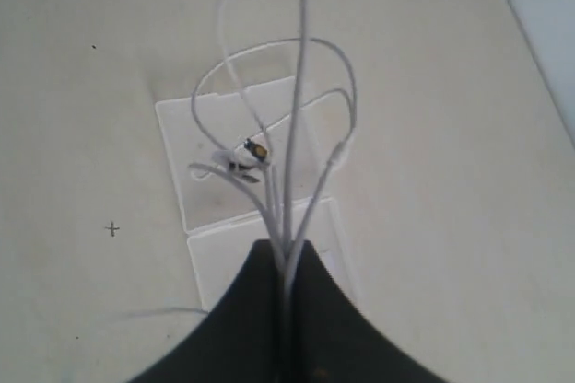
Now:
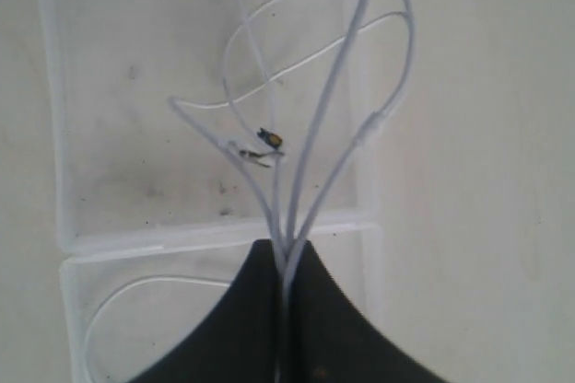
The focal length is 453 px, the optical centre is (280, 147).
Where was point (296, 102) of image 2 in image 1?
[283, 145]
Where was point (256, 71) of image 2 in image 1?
[261, 133]
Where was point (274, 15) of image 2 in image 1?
[264, 105]
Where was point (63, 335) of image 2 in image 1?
[192, 274]
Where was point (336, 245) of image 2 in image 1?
[317, 212]
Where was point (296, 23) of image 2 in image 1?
[276, 107]
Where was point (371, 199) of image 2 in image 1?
[330, 186]
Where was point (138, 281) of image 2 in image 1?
[223, 243]
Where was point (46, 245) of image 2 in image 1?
[178, 232]
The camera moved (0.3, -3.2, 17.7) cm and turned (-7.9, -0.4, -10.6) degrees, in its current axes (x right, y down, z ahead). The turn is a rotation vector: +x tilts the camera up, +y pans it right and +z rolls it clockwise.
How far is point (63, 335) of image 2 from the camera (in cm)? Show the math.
Match in image 1: (192, 274)
Lens distortion: small
Corrected for the turn = (192, 274) rotated by (7.9, 0.4, 10.6) degrees = (182, 192)
Disparity in y = 192 - 335 = -143 px
Pixels from centre = 192 - 147 = 45 px
Depth = (focal length * move down - pixels from centre * move ahead) / disparity = (453 * (-3.2) - 45 * 17.7) / (-143) = (-1449.6 - 796.5) / (-143) = -2246.1 / (-143) = 15.7 cm
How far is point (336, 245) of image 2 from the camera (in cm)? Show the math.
Match in image 1: (317, 212)
Lens distortion: small
Corrected for the turn = (317, 212) rotated by (7.9, 0.4, 10.6) degrees = (313, 155)
Disparity in y = 155 - 245 = -90 px
Pixels from centre = 155 - 147 = 8 px
Depth = (focal length * move down - pixels from centre * move ahead) / disparity = (453 * (-3.2) - 8 * 17.7) / (-90) = (-1449.6 - 141.6) / (-90) = -1591.2 / (-90) = 17.7 cm
